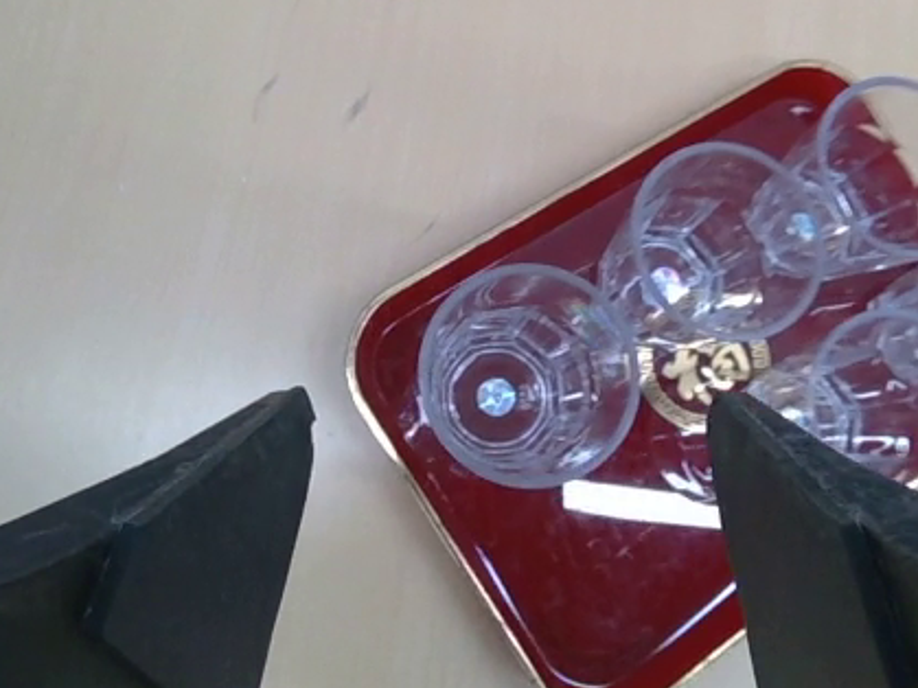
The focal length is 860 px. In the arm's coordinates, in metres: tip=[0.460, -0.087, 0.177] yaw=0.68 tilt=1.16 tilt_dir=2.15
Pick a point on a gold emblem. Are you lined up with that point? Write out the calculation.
Gold emblem: pixel (680, 375)
Going straight down, the gripper lands at: (430, 478)
Offset right in the image ≈ 0.093 m
Offset up in the image ≈ 0.039 m
Image right, in the arm's axes = (cos(yaw), sin(yaw)) = (cos(0.68), sin(0.68)) = (0.778, 0.629)
Image up, in the arm's axes = (-sin(yaw), cos(yaw)) = (-0.629, 0.778)
Move = offset right * image right + offset up * image up = 0.093 * (0.778, 0.629) + 0.039 * (-0.629, 0.778) = (0.048, 0.089) m
New position = tip + move = (0.460, -0.087) + (0.048, 0.089) = (0.508, 0.002) m
Length of the move = sqrt(0.048^2 + 0.089^2) = 0.101 m
Lined up (within 0.02 m)? 0.101 >= 0.02, so no
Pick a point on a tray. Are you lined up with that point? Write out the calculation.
Tray: pixel (603, 572)
Going straight down, the gripper lands at: (430, 478)
Offset right in the image ≈ 0.062 m
Offset up in the image ≈ -0.032 m
Image right, in the arm's axes = (cos(yaw), sin(yaw)) = (cos(0.68), sin(0.68)) = (0.778, 0.629)
Image up, in the arm's axes = (-sin(yaw), cos(yaw)) = (-0.629, 0.778)
Move = offset right * image right + offset up * image up = 0.062 * (0.778, 0.629) + (-0.032) * (-0.629, 0.778) = (0.068, 0.014) m
New position = tip + move = (0.460, -0.087) + (0.068, 0.014) = (0.528, -0.073) m
Length of the move = sqrt(0.068^2 + 0.014^2) = 0.069 m
Lined up (within 0.02 m)? 0.069 >= 0.02, so no
